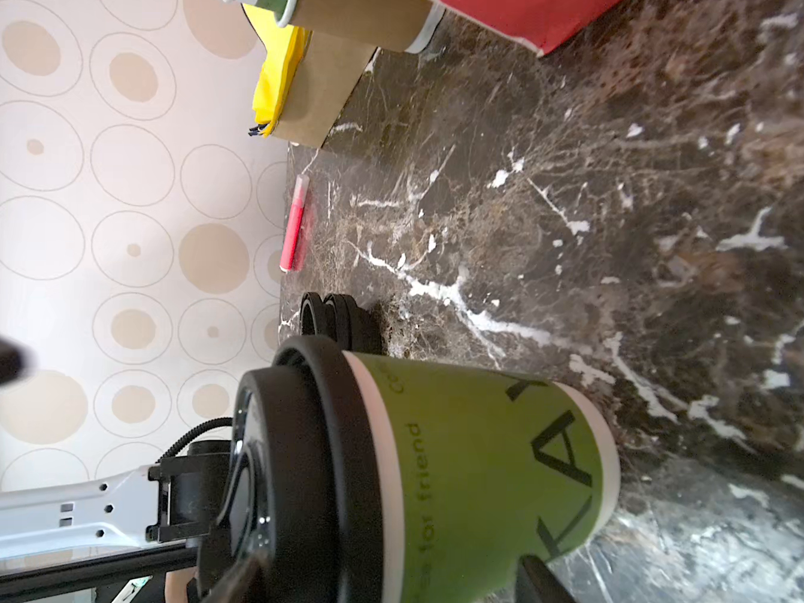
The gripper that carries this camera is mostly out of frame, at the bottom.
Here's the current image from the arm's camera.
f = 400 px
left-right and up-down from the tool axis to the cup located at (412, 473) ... Move the gripper 5 mm to the right and 21 mm up.
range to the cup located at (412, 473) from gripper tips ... 1 inch.
